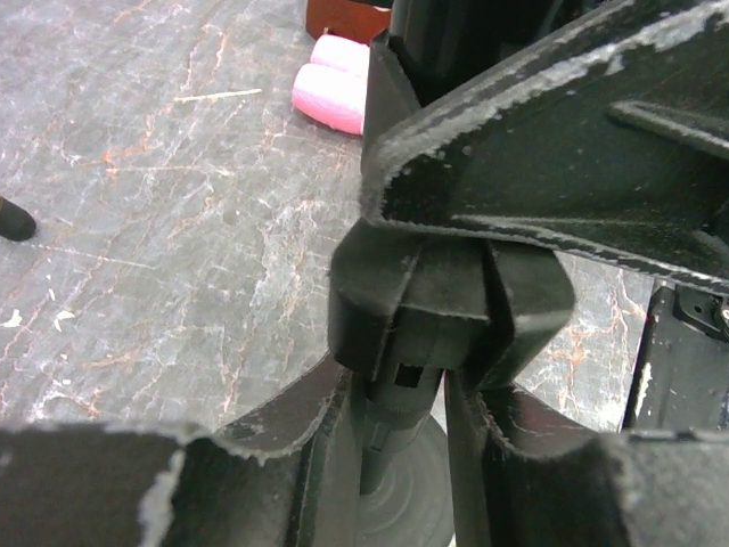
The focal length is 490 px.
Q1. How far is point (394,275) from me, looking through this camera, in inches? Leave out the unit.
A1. 3.1

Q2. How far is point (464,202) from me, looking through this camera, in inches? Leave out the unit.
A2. 2.7

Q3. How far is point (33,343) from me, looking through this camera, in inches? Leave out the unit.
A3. 11.5

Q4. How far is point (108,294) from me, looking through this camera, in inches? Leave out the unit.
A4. 12.3

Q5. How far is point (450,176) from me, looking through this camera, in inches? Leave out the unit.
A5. 2.6

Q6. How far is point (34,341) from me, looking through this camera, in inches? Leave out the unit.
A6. 11.5

